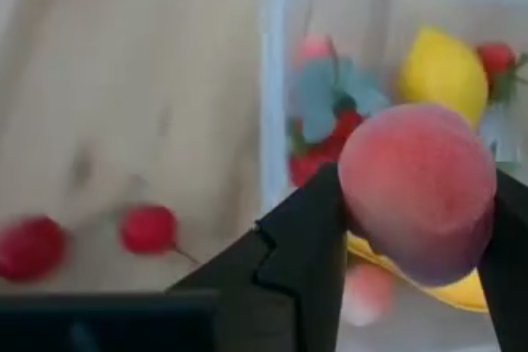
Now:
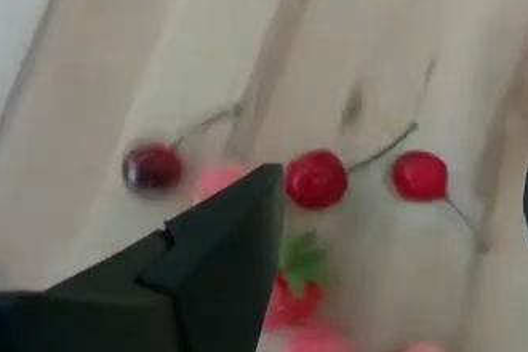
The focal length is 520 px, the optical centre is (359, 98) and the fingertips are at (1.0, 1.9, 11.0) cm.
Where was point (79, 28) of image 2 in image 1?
out of view
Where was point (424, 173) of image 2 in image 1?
[148, 226]
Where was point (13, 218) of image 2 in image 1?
out of view
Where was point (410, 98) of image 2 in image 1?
[142, 154]
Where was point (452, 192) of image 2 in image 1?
[188, 241]
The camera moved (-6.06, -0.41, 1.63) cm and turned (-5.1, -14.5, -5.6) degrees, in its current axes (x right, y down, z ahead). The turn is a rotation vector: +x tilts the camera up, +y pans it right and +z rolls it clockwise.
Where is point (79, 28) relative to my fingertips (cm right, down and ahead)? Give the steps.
In image 1: out of view, so can't triangulate
Depth by eye ≈ 23.1 cm
Right of the camera ≈ -12.6 cm
Down from the camera ≈ -3.2 cm
Offset = (right, down, depth) - fingertips = (-12.6, -3.2, 23.1) - (1.0, 1.9, 11.0) = (-13.6, -5.1, 12.1) cm
Between the fingers? no
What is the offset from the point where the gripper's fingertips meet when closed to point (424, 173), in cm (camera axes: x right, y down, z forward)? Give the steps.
In image 1: (148, 226)
Lens distortion: small
Corrected for the turn = (148, 226) rotated by (5.1, 14.5, 5.6) degrees = (284, 158)
Shift in x = 284 - 424 = -140 px
Pixels from centre = 284 - 359 = -75 px
Depth = (focal length * move right - pixels from centre * move ahead) / shift = (520 * (-6.06) - (-75) * 1.63) / (-140) = (-3151.2 - (-122.25)) / (-140) = -3028.95 / (-140) = 21.6 cm
Right of the camera = (x - centre x) * depth / focal length = (424 - 359) * 21.6 / 520 = 2.7 cm
Down from the camera = (y - centre y) * depth / focal length = (173 - 98) * 21.6 / 520 = 3.1 cm
Offset = (right, down, depth) - fingertips = (2.7, 3.1, 21.6) - (1.0, 1.9, 11.0) = (1.7, 1.2, 10.6) cm
Between the fingers? no
